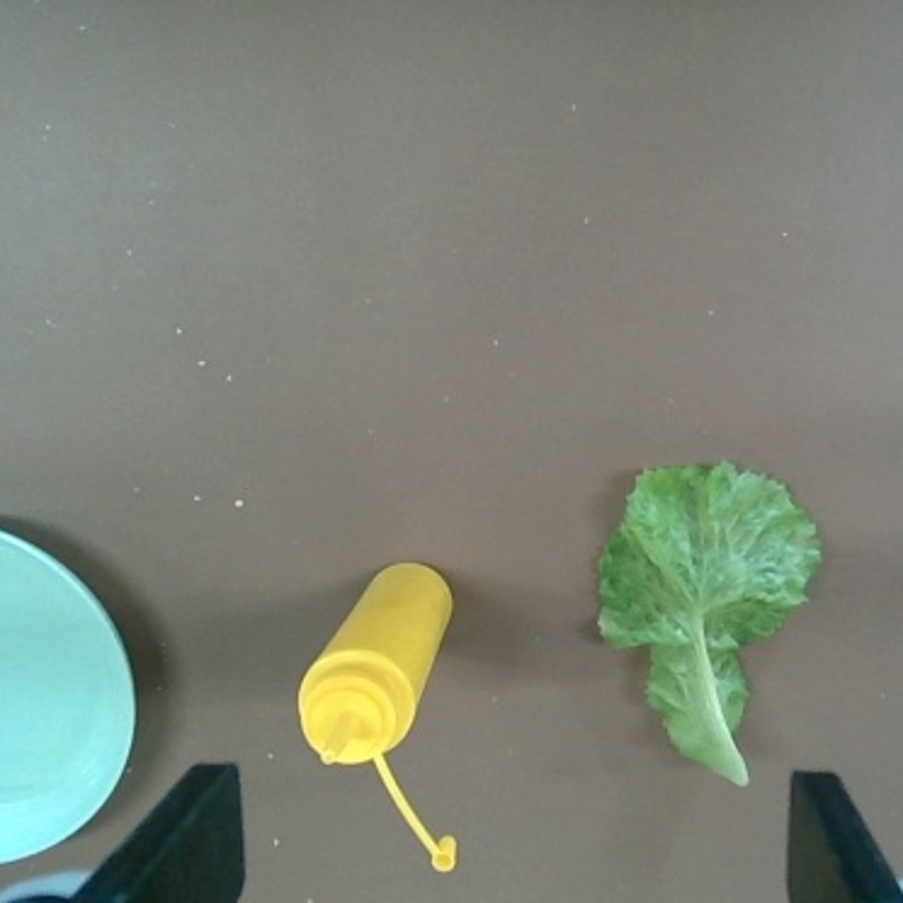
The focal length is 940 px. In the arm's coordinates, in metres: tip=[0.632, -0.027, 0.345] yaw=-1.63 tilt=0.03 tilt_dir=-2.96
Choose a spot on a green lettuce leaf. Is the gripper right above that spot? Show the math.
Green lettuce leaf: pixel (712, 554)
Spot straight below the gripper: (555, 468)
Error right in the picture ≈ 0.082 m
Error up in the picture ≈ -0.045 m
Picture right, in the arm's axes = (cos(yaw), sin(yaw)) = (cos(-1.63), sin(-1.63)) = (-0.059, -0.998)
Picture up, in the arm's axes = (-sin(yaw), cos(yaw)) = (0.998, -0.059)
Move = error right × picture right + error up × picture up = 0.082 × (-0.059, -0.998) + (-0.045) × (0.998, -0.059) = (-0.050, -0.079) m
Goal = tip + move = (0.632, -0.027) + (-0.050, -0.079) = (0.582, -0.106) m
Length of the move = √((-0.050)² + (-0.079)²) = 0.093 m
Lined up (within 0.02 m)? 0.093 ≥ 0.02, so no
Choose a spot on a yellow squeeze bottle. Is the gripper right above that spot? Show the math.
Yellow squeeze bottle: pixel (362, 690)
Spot straight below the gripper: (555, 468)
Error right in the picture ≈ -0.074 m
Error up in the picture ≈ -0.063 m
Picture right, in the arm's axes = (cos(yaw), sin(yaw)) = (cos(-1.63), sin(-1.63)) = (-0.059, -0.998)
Picture up, in the arm's axes = (-sin(yaw), cos(yaw)) = (0.998, -0.059)
Move = error right × picture right + error up × picture up = -0.074 × (-0.059, -0.998) + (-0.063) × (0.998, -0.059) = (-0.059, 0.078) m
Goal = tip + move = (0.632, -0.027) + (-0.059, 0.078) = (0.573, 0.051) m
Length of the move = √((-0.059)² + 0.078²) = 0.098 m
Lined up (within 0.02 m)? 0.098 ≥ 0.02, so no
